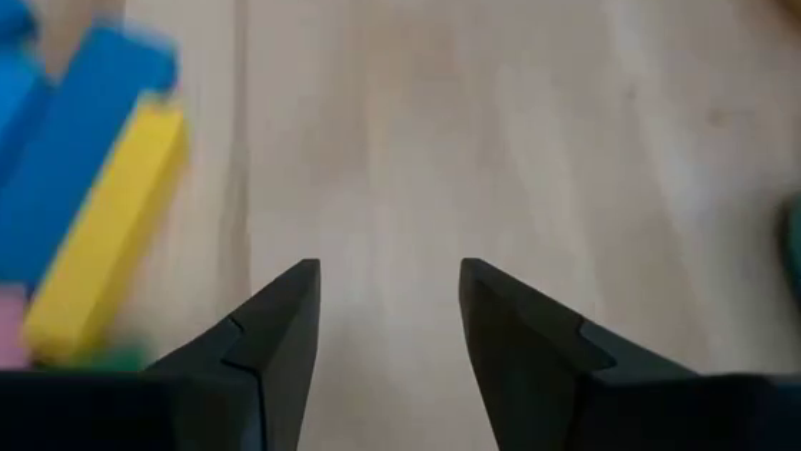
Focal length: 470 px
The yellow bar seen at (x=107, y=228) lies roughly 0.082 meters from the fingertips.
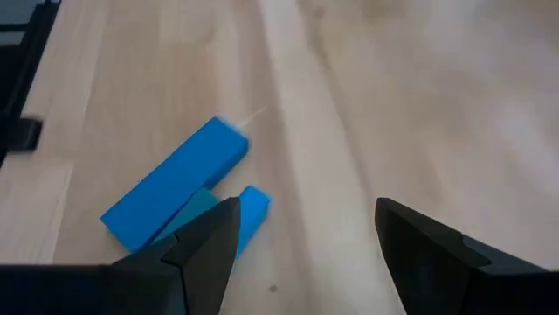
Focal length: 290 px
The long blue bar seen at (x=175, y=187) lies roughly 0.089 meters from the fingertips.
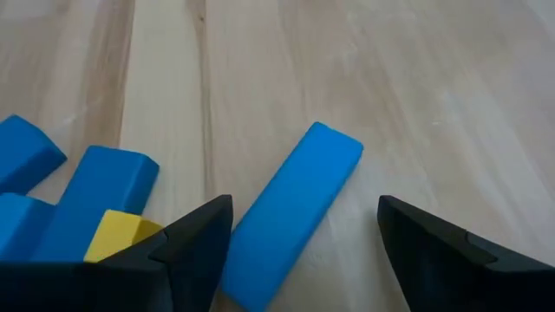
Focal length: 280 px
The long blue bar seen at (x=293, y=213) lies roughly 0.008 meters from the fingertips.
